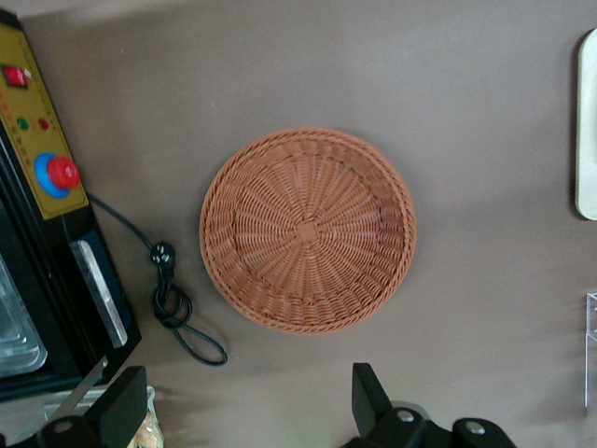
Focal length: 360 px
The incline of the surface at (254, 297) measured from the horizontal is 54 deg.
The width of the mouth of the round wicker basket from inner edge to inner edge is 10.7 in.
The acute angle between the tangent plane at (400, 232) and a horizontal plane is 49 deg.
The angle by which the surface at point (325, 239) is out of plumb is 89 deg.
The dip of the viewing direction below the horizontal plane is 76 deg.
